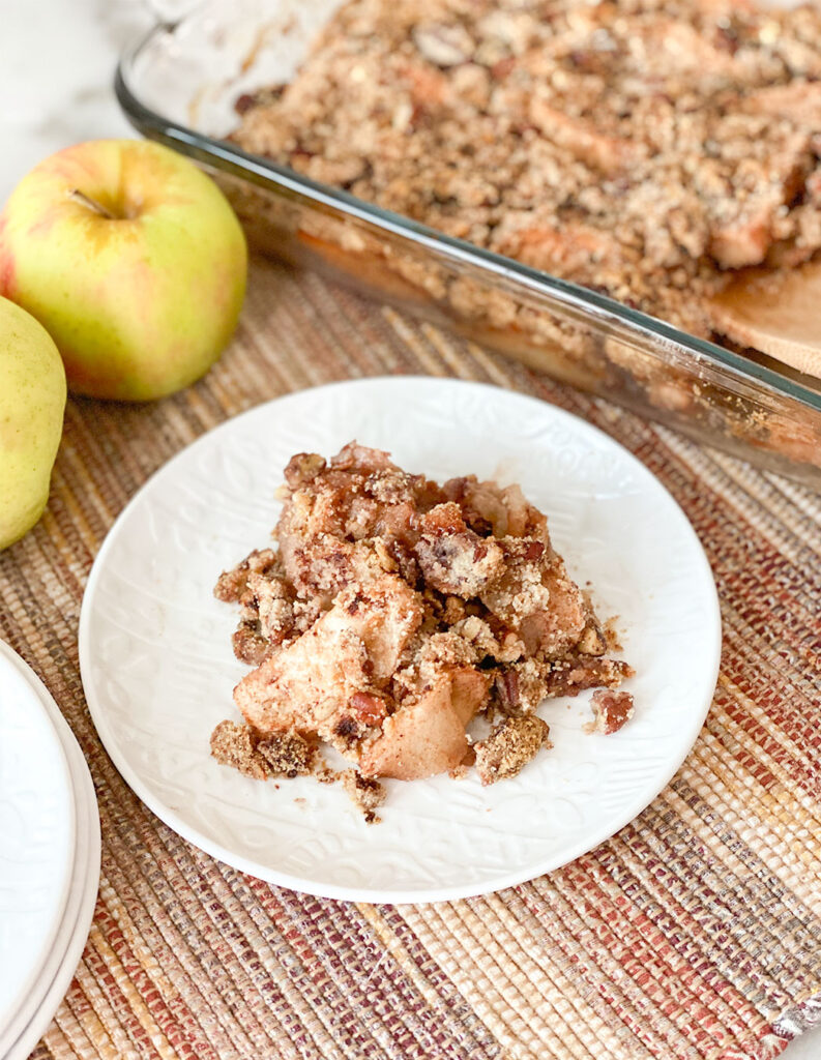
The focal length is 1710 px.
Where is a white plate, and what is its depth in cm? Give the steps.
Location: (435, 818)
Endpoints: (80, 658), (716, 631)
Size in pixels = √((716 − 80)² + (658 − 631)²) = 637 px
Physical size ≈ 17.5 cm
Depth = focal length × physical size / size in pixels = 1710 × 17.5 / 637 = 47.0 cm
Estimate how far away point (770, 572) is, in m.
0.50
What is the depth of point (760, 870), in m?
0.44
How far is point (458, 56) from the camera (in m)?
0.59
